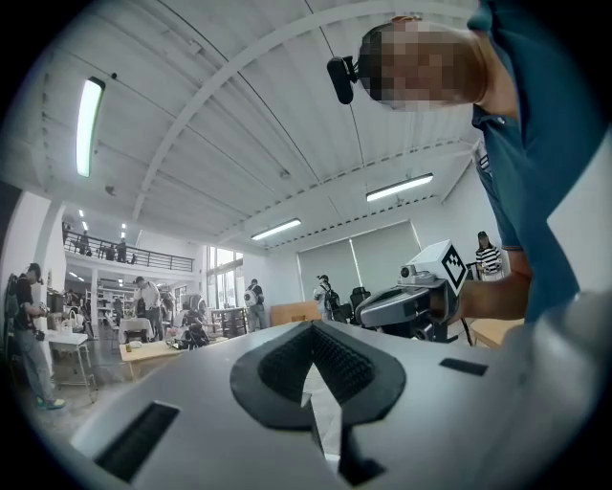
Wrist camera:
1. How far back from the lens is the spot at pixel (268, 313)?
15.0 feet.
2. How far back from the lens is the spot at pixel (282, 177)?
6.3 feet.
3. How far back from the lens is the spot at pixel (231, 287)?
16.2 feet.
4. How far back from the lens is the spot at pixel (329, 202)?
9.2 feet.
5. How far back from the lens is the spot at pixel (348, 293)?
12.6 feet.
